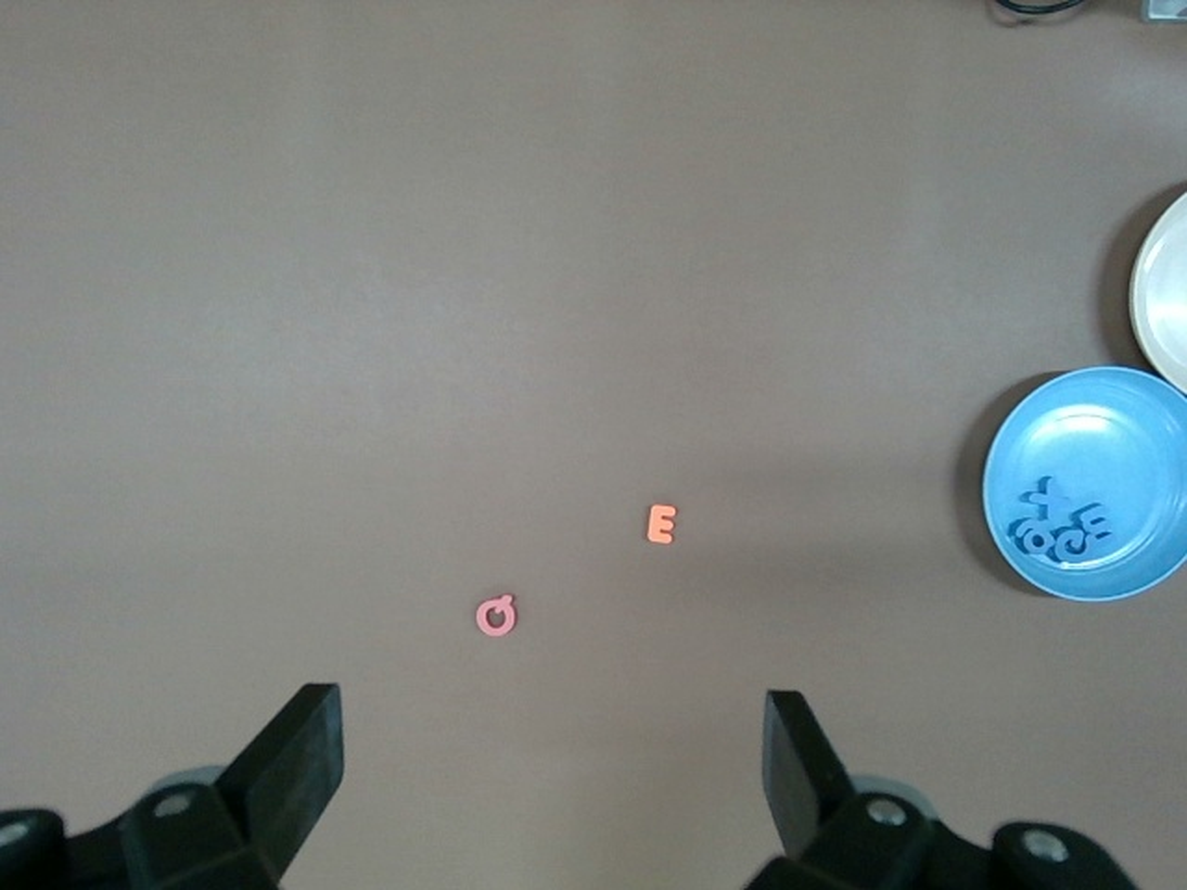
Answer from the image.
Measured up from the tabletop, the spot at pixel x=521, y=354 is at 0 centimetres.
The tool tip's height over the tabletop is 46 centimetres.
